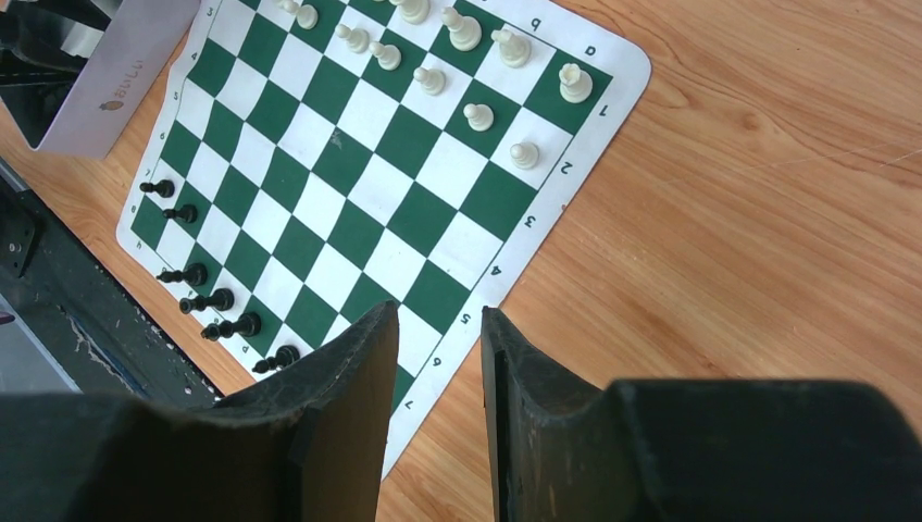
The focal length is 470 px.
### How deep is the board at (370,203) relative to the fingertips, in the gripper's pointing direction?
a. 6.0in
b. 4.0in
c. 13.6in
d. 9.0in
a. 6.0in

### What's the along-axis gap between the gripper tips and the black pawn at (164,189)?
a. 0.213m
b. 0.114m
a. 0.213m

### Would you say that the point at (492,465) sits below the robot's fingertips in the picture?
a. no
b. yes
b. yes

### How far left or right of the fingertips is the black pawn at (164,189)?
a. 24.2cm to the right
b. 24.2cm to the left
b. 24.2cm to the left

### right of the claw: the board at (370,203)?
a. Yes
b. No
b. No

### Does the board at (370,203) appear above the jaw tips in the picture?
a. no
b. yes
b. yes

